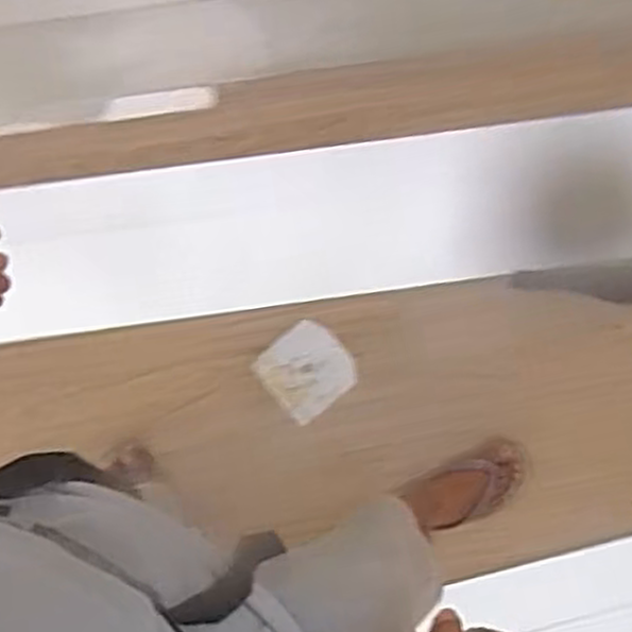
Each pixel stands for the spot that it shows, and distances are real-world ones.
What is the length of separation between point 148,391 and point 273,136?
501mm

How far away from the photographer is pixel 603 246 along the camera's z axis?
1.393 m

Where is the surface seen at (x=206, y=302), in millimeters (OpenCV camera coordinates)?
(-184, -24, 1417)

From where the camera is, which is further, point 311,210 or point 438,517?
point 311,210

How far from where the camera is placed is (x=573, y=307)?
138.2cm

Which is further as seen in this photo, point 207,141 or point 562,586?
point 207,141

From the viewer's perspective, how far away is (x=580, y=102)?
1489mm

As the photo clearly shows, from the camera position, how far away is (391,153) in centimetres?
145.7

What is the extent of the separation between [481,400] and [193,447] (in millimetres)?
499

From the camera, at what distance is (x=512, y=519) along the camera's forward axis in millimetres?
1336

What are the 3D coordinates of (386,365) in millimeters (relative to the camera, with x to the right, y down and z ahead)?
(126, 86, 1401)

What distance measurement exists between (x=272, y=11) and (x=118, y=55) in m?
0.276

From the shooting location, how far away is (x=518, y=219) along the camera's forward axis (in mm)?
1416

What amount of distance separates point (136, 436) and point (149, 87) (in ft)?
2.027

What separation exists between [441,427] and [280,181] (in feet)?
1.707

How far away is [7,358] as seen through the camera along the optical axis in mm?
1442

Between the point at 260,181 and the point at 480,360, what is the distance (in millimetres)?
504

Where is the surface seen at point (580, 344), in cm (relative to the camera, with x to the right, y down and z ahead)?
(46.0, 4.9, 136.2)

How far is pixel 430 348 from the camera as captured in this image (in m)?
1.401

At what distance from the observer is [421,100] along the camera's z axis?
1478mm
